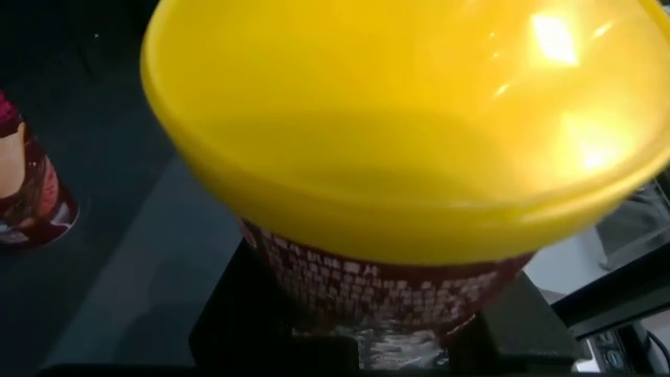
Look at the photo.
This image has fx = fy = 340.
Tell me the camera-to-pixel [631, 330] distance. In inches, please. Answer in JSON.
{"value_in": 17.2}
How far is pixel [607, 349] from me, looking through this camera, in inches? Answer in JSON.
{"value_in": 17.0}
